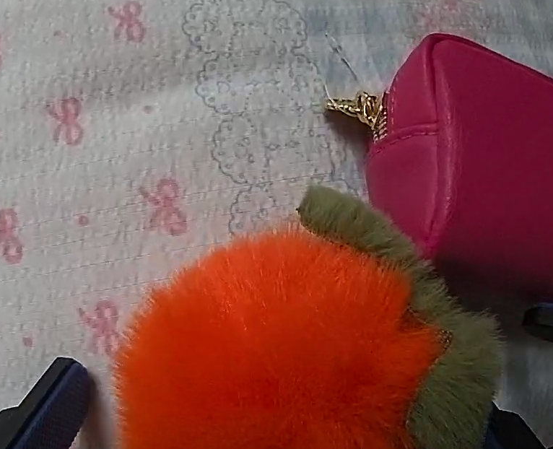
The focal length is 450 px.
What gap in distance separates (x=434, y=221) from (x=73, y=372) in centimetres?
9.5

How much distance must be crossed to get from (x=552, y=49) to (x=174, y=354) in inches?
7.34

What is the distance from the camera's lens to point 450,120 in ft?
0.30

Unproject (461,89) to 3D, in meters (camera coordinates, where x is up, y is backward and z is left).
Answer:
(0.032, -0.096, -0.044)

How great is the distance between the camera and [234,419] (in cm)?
6.2

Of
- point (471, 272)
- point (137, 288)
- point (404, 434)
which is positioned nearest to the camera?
point (404, 434)

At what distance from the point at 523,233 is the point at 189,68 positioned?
10.2cm

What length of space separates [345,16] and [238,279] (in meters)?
0.10

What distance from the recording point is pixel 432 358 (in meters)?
0.07

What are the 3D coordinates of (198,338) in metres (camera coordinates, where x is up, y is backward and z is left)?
(-0.018, -0.069, 0.013)

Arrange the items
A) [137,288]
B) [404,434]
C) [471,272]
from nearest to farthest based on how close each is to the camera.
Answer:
[404,434] → [471,272] → [137,288]

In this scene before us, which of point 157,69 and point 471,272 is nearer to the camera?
point 471,272

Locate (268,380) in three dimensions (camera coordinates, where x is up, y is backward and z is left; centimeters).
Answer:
(-2.3, -6.3, 0.1)

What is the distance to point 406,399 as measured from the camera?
0.207 feet

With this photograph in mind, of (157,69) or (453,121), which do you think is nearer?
(453,121)

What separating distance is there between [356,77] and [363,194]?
0.04m

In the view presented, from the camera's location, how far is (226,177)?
123 millimetres

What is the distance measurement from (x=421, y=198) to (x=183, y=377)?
61mm

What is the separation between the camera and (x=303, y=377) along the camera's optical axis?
0.06 m

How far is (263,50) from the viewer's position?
0.13 metres

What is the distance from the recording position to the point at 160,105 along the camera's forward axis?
0.12 m

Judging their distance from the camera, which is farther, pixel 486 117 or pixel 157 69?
pixel 157 69

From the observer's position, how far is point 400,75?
0.11m
